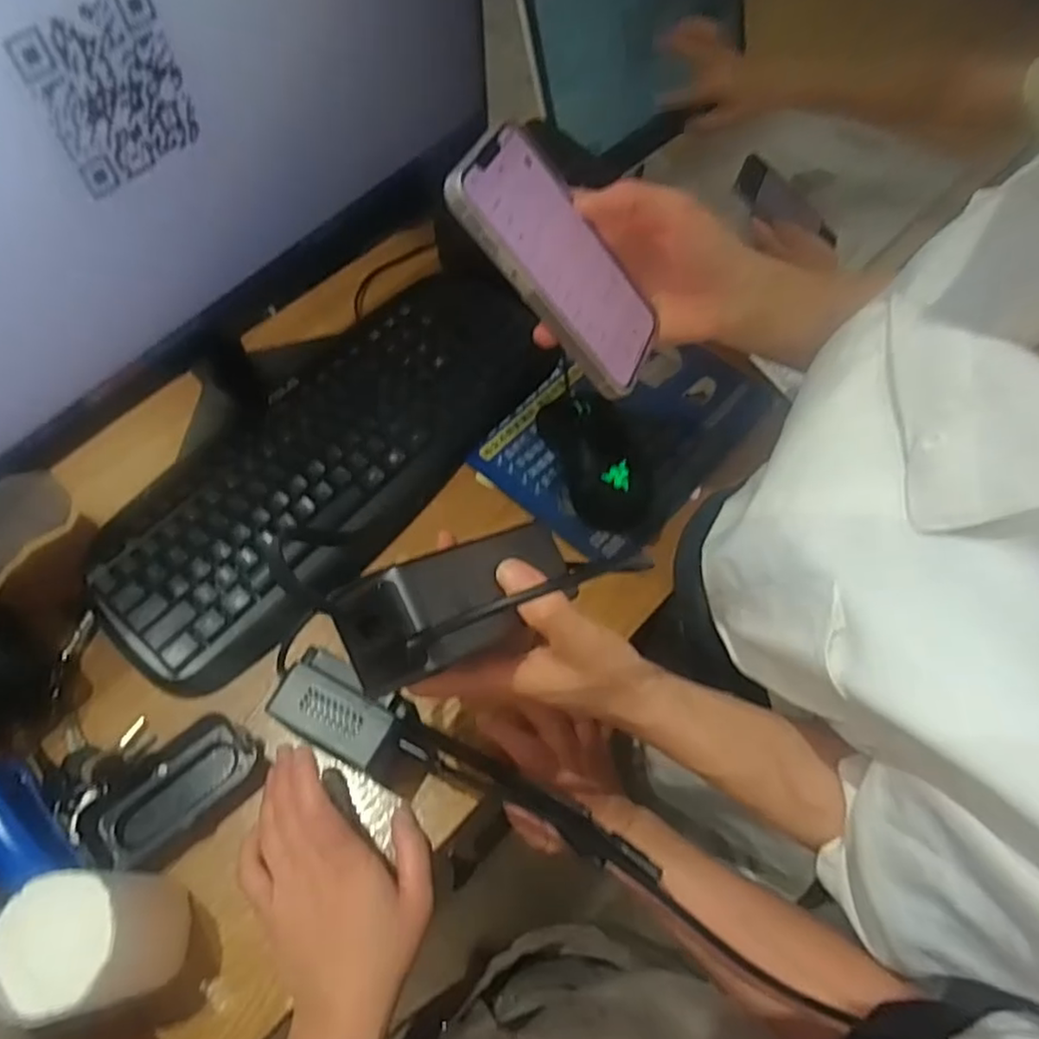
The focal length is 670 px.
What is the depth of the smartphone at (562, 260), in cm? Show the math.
Opposite edges: (469, 148), (642, 365)
Physical span across the line of sight ≈ 14.9 cm
Apparent span = √((642 − 469)² + (365 − 148)²) = 278 px
Distance = focal length × physical span ÷ apparent span = 670 × 14.9 ÷ 278 = 35.9 cm
